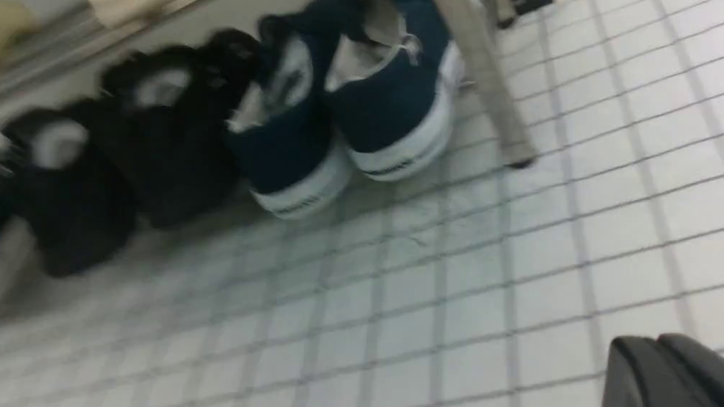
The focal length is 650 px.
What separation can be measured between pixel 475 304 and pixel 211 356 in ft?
0.762

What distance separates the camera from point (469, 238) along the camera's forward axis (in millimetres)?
474

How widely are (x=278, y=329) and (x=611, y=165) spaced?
0.914 ft

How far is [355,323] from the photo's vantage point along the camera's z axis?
0.475 metres

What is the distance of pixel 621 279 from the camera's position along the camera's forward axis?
1.260 feet

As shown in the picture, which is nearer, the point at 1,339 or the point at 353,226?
the point at 353,226

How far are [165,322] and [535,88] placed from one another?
0.393 m

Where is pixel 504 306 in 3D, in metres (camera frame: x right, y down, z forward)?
(0.092, 0.067, 0.416)

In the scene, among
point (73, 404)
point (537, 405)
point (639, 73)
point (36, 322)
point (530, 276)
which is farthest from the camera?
point (36, 322)

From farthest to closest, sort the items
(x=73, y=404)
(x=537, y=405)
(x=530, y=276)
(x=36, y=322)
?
(x=36, y=322), (x=73, y=404), (x=530, y=276), (x=537, y=405)

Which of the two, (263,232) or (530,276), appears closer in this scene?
(530,276)

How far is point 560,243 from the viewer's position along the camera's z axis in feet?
1.399

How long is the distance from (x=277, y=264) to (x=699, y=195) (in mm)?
343

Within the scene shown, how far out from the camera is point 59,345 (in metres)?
0.675

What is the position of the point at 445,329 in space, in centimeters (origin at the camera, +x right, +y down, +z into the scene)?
(5.6, 8.4, 42.7)

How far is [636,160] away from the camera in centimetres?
43.9

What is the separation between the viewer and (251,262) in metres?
0.600

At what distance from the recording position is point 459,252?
1.542ft

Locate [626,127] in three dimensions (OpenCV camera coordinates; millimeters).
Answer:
(190, -54, 465)

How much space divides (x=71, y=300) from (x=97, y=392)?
19.3 centimetres

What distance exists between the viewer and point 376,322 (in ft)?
1.525

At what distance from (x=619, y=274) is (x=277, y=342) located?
259 mm

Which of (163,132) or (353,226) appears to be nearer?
(353,226)
